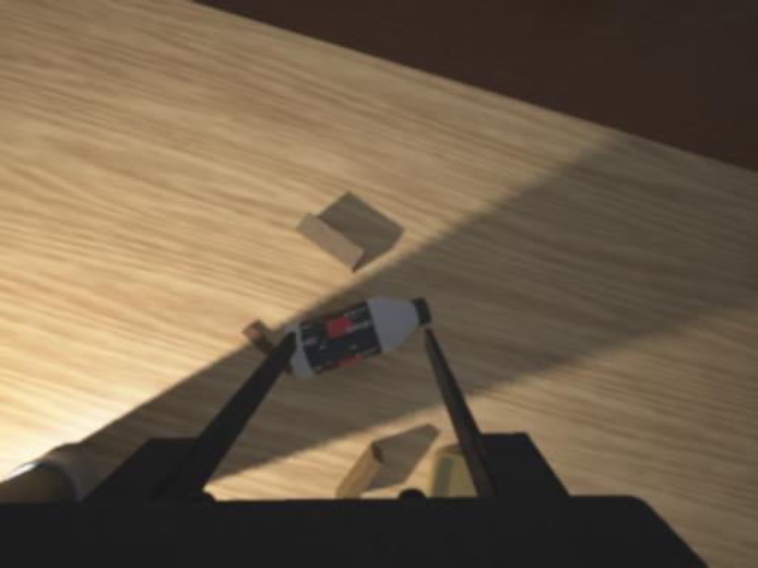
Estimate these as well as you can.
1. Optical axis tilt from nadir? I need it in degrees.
6°
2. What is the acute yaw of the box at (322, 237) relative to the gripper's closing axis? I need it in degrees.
36°
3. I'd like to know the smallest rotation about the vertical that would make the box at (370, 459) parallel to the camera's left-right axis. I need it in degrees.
52°
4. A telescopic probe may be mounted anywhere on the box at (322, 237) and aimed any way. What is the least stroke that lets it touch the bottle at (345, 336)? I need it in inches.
1.4 inches
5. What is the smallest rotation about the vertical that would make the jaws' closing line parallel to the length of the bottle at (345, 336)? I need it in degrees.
16°
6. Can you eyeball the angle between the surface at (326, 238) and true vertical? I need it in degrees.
89°
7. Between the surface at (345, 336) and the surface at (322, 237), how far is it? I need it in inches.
4.5 inches
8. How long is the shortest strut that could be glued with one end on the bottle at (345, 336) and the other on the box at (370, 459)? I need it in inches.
3.7 inches
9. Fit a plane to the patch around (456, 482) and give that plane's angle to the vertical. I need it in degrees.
90°
